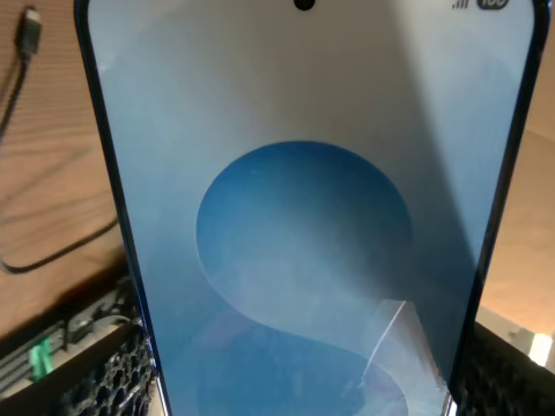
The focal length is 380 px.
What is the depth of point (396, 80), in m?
0.06
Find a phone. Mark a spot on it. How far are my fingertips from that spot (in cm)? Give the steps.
Where the fingertips would meet: pixel (303, 341), depth: about 9.5 cm
Phone: pixel (312, 120), depth: about 6.9 cm
Forward = object depth - fingertip depth = 6.9 - 9.5 = -2.6 cm
Right of the fingertips: about 0.2 cm
Down from the fingertips: about -5.0 cm
Total distance = sqrt(forward^2 + right^2 + down^2) = sqrt((-2.6)^2 + 0.2^2 + (-5.0)^2) = 5.6 cm
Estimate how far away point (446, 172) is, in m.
0.07
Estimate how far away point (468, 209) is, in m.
0.07
